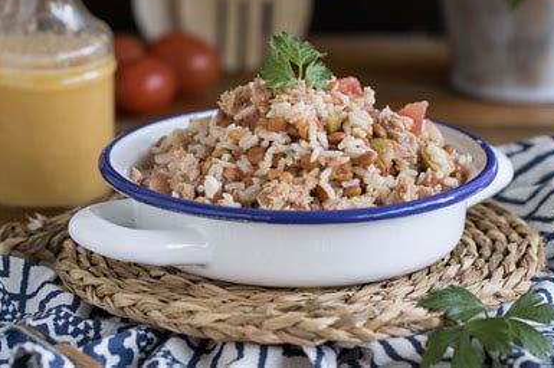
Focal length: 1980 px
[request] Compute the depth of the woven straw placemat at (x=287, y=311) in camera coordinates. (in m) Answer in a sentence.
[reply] The woven straw placemat at (x=287, y=311) is at a depth of 0.920 m.
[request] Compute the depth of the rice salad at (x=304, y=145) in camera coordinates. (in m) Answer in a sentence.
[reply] The rice salad at (x=304, y=145) is at a depth of 0.937 m.
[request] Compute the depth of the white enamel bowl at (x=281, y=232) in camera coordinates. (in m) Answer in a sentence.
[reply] The white enamel bowl at (x=281, y=232) is at a depth of 0.916 m.
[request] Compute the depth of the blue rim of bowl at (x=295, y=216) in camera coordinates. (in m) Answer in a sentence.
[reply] The blue rim of bowl at (x=295, y=216) is at a depth of 0.905 m.
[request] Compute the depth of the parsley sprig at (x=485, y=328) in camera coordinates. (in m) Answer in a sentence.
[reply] The parsley sprig at (x=485, y=328) is at a depth of 0.897 m.
